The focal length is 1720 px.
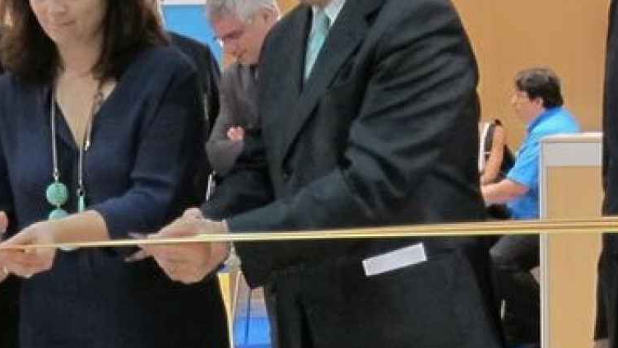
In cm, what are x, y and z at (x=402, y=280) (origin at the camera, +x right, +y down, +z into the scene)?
(15, 17, 269)

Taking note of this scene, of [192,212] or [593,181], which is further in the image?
[593,181]

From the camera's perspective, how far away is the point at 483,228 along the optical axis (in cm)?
249

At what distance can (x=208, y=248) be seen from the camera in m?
2.73

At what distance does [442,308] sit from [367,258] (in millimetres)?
140

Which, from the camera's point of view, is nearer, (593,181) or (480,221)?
(480,221)

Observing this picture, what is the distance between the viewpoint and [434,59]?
8.84ft

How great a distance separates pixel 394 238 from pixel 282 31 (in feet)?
1.51

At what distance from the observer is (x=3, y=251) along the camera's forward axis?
9.32 ft

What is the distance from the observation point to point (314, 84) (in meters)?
2.75

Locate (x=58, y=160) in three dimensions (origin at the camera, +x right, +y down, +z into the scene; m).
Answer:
(-0.44, -0.02, 3.02)

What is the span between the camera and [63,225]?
284 centimetres

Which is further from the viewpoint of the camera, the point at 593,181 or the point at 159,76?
the point at 593,181

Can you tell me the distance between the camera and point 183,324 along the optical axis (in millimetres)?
3011

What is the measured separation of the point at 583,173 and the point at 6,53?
5.21m

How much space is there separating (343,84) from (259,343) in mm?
7289

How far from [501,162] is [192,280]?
6826 millimetres

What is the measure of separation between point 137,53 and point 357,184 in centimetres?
62

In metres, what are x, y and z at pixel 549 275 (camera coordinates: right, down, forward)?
(1.12, 0.47, 8.04)

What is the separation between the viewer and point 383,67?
269 centimetres

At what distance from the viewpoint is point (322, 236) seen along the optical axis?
99.1 inches
